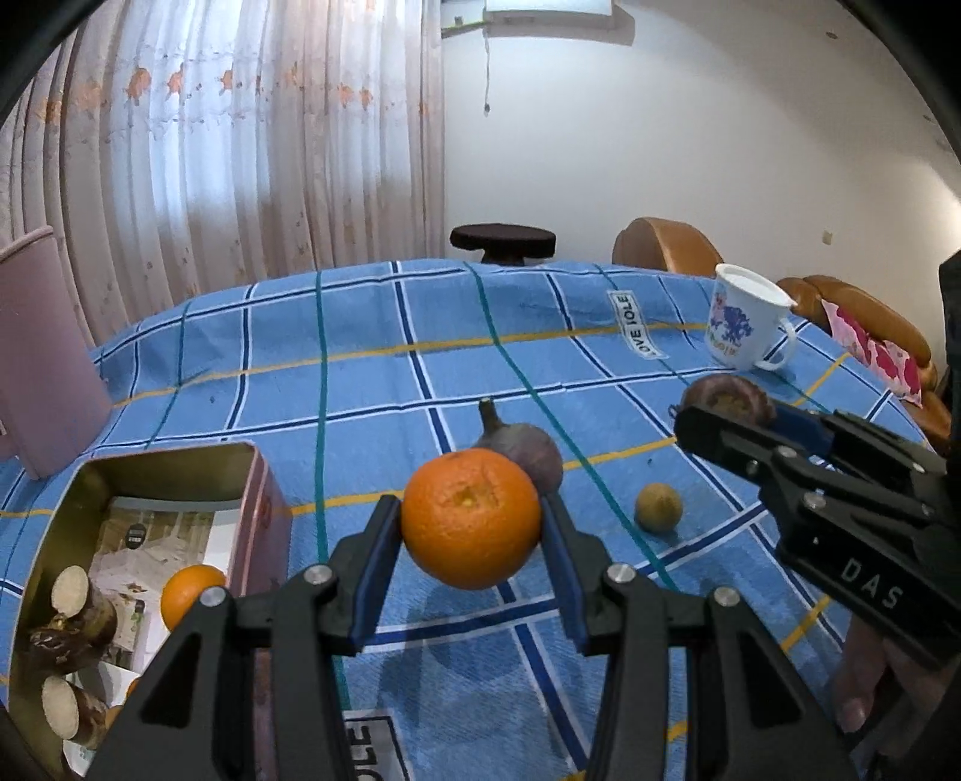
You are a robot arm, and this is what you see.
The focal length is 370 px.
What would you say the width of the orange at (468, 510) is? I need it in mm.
roughly 42 mm
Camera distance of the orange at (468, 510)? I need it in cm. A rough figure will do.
The orange at (468, 510) sits about 10 cm away.
